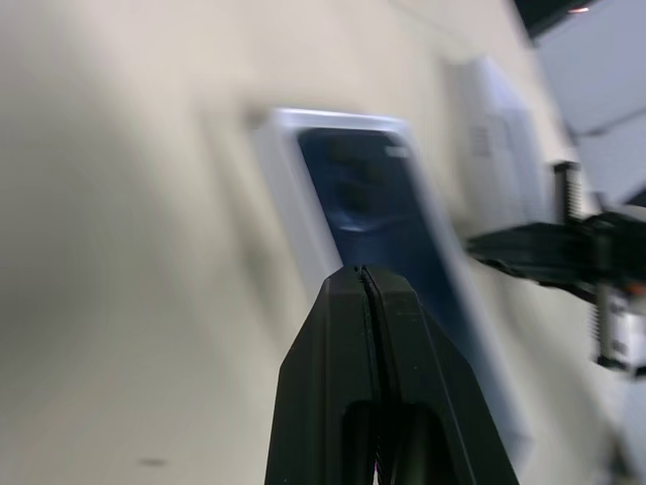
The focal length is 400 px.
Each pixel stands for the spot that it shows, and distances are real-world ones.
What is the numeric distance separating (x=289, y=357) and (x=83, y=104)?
0.334 ft

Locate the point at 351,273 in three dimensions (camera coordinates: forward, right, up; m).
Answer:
(0.090, 0.006, -0.007)

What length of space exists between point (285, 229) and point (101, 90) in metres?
0.075

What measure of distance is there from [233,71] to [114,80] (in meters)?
0.051

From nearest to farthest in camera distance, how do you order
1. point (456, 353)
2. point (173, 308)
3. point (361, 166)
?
1. point (456, 353)
2. point (173, 308)
3. point (361, 166)

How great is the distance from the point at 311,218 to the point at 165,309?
59 mm

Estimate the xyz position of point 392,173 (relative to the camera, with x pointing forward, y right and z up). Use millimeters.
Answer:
(190, 32, 33)

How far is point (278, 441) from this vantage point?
56 millimetres

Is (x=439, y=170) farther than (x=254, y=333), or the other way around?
(x=439, y=170)

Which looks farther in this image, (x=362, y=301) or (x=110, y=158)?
(x=110, y=158)

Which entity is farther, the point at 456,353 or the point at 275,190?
the point at 275,190

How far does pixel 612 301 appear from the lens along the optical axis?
216 mm

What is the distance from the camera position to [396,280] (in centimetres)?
8.3

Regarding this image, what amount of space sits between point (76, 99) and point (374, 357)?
0.372 ft

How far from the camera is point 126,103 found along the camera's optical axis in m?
0.127

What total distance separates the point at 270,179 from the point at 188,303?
57 millimetres

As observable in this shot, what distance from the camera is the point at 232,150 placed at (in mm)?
150

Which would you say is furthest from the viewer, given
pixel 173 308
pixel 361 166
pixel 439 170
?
pixel 439 170

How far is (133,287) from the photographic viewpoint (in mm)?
112

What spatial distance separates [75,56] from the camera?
119 millimetres

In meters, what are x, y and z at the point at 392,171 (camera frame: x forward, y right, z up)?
(0.190, 0.032, 0.034)

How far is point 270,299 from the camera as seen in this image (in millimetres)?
141

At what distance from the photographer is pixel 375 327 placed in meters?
0.067
